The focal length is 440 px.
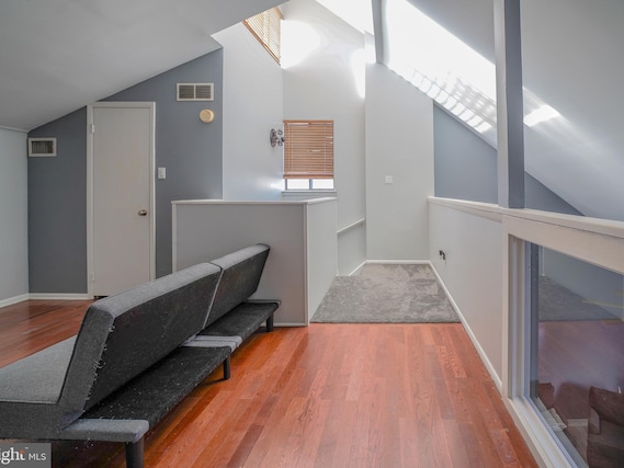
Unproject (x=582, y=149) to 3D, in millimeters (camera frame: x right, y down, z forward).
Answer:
(2282, -712, 3623)

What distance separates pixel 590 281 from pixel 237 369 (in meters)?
1.94

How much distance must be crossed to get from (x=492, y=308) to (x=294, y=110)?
5532 mm

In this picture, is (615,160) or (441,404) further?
(615,160)

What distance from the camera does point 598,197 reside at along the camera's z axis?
14.8ft

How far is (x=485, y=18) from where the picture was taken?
10.2 ft

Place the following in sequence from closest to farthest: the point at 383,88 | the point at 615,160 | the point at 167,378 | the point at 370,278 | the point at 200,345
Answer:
the point at 167,378, the point at 200,345, the point at 615,160, the point at 370,278, the point at 383,88

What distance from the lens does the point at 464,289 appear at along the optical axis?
3310mm

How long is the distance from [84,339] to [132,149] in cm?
343

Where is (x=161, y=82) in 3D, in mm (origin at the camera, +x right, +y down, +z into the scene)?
(-1501, -1516, 4440)

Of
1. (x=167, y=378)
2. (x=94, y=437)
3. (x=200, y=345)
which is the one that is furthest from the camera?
(x=200, y=345)

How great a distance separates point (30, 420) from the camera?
1.51 metres

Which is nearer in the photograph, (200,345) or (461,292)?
(200,345)

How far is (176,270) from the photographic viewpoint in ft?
11.7

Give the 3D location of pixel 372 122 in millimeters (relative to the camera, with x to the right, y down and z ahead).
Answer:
(894, -1653, 6451)

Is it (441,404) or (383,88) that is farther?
(383,88)

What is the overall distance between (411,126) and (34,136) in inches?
185

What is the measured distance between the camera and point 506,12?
202 cm

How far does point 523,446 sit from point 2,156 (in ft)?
15.7

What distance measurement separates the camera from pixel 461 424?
191 cm

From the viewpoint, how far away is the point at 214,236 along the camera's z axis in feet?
11.6

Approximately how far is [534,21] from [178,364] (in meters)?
2.83

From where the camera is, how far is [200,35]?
4.04 meters
